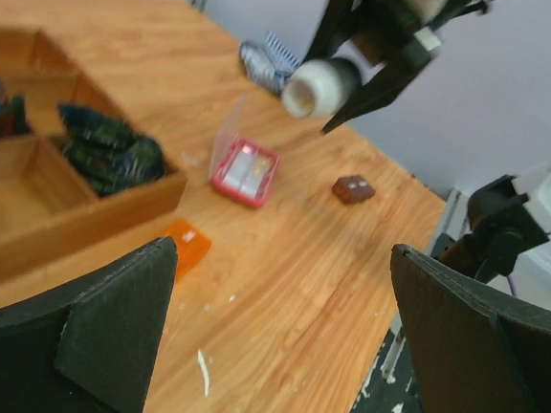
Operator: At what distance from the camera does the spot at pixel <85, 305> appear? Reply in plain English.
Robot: From the viewpoint of this photo, the spot at pixel <85, 305> is 84 mm away.
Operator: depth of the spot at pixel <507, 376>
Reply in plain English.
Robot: The estimated depth of the spot at pixel <507, 376> from the camera is 69 mm.
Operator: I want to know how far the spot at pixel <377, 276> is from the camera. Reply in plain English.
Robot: From where the picture was taken, the spot at pixel <377, 276> is about 446 mm away.
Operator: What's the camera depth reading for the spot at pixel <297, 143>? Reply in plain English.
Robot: The range from the camera to the spot at pixel <297, 143> is 586 mm.
